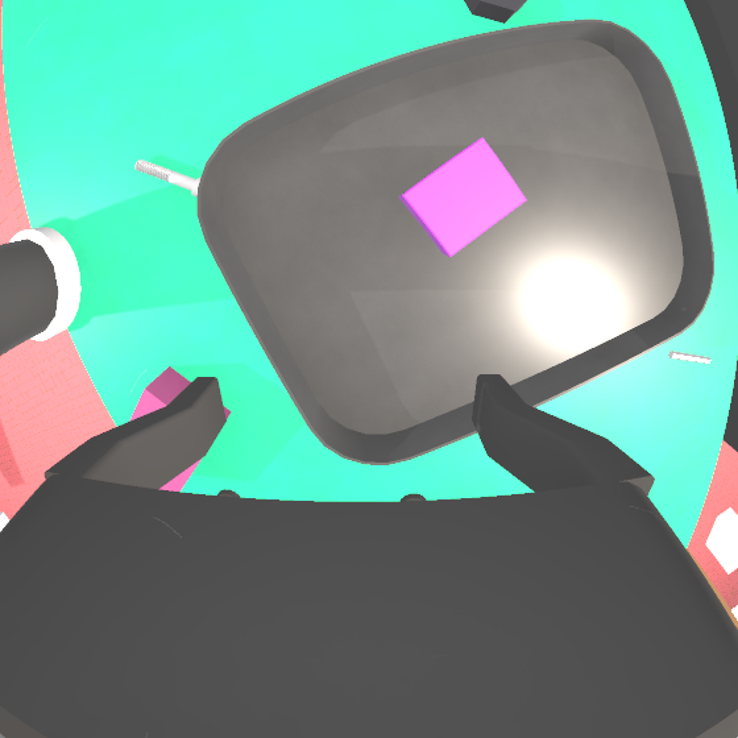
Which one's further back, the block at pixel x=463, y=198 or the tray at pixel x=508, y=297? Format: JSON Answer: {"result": "tray"}
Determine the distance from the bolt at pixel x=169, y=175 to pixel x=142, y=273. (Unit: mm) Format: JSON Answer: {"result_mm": 71}
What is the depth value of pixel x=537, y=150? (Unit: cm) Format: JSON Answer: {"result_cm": 19.6}
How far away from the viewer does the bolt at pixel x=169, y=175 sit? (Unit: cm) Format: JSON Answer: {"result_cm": 19.1}
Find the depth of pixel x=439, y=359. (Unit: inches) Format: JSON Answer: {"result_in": 9.8}
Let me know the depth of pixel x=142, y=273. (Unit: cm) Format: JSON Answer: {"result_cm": 22.4}
